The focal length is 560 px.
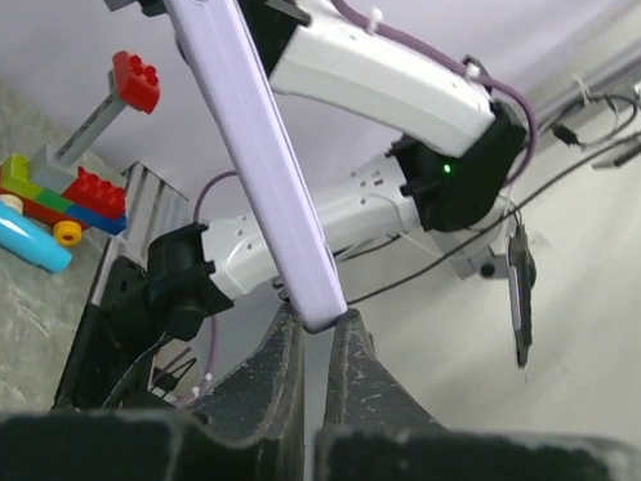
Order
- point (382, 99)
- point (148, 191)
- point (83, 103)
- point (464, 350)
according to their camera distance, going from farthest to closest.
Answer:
point (464, 350), point (148, 191), point (83, 103), point (382, 99)

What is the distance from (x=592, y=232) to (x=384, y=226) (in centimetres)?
88.0

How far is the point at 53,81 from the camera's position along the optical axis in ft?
2.314

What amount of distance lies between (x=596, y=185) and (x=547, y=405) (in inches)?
33.70

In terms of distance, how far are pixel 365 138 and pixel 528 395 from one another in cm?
116.2

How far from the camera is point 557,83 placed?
824mm

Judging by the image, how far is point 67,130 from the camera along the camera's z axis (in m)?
0.714

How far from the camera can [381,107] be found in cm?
40.1

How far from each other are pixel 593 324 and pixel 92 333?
128.6 centimetres

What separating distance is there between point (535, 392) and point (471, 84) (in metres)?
1.407

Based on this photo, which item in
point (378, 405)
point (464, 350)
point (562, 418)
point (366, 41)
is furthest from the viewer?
point (562, 418)

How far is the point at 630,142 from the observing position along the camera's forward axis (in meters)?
0.630

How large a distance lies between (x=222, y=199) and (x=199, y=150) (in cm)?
8.8

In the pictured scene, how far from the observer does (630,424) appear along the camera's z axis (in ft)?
5.980

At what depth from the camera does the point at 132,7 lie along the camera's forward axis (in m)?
0.659

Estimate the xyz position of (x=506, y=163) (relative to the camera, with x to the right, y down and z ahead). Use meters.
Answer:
(0.153, -0.063, 0.450)

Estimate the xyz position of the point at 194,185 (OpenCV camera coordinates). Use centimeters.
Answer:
(-18.4, -8.1, 83.2)

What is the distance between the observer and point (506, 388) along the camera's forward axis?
5.177 ft

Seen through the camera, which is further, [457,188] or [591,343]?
[591,343]

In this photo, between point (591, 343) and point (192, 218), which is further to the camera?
point (591, 343)

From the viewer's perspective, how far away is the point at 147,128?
76.5cm

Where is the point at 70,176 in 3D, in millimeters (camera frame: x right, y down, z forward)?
(-240, -62, 549)

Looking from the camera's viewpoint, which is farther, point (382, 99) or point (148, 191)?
point (148, 191)
